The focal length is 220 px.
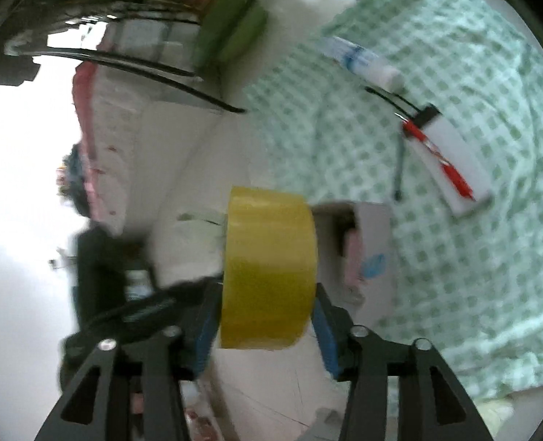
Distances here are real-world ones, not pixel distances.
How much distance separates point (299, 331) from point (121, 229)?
1.644 meters

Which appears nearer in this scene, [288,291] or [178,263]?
[288,291]

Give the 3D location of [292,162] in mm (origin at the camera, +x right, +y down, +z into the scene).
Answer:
(41, -114, 426)

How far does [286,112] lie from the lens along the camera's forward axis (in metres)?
0.426

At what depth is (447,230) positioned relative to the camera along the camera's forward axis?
221 mm

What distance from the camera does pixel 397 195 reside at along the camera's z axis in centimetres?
27.8

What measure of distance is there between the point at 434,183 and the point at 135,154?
2.870 feet

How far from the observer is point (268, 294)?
9.5cm

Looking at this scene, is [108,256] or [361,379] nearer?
[361,379]

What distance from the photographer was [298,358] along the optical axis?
429 mm

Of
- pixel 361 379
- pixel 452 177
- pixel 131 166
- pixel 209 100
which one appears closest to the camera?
pixel 361 379

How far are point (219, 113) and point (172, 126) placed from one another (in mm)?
159

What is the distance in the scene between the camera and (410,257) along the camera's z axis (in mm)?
261

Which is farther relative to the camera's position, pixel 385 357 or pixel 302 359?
pixel 302 359

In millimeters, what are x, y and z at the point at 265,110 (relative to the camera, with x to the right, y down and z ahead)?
(-13, -256, 477)

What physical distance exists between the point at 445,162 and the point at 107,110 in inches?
29.29

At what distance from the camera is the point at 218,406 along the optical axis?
799 mm

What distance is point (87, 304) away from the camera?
111mm

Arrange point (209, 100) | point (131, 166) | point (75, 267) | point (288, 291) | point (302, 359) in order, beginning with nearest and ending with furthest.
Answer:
point (288, 291) < point (75, 267) < point (302, 359) < point (209, 100) < point (131, 166)

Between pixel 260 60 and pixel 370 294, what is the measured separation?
1.995ft

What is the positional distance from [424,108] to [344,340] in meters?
0.300

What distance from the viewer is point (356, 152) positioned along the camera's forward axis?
32.4cm

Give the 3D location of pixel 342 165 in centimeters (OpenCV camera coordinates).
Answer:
(11.5, -9.1, 34.5)
